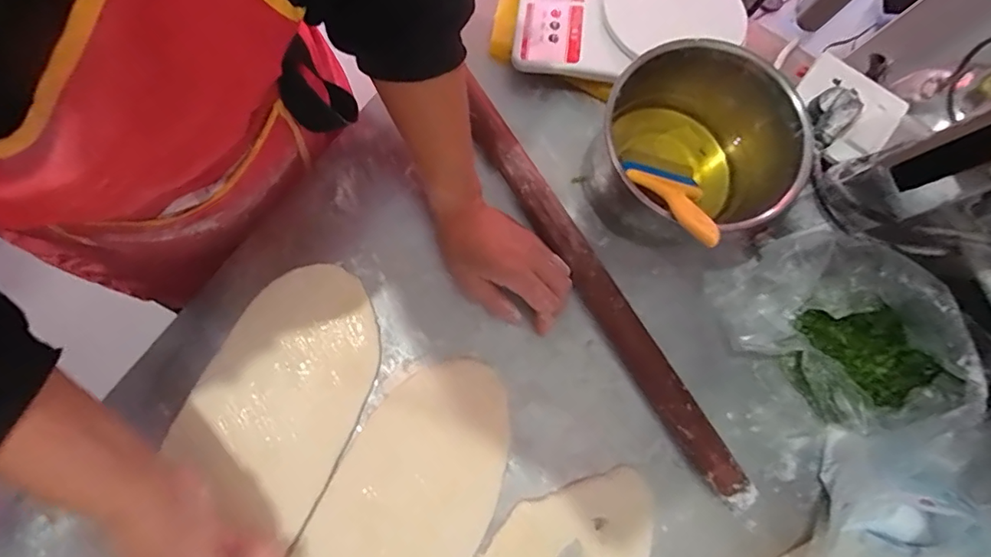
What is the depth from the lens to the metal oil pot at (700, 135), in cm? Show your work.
Edge pixels: (585, 155), (813, 155)
Actual size parallel to the image plane ≈ 19.9 cm
Apparent size = 813 - 585 = 228 px
Focal length ≈ 510 px
Distance = focal length × actual size / apparent size = 510 × 19.9 / 228 = 44.5 cm
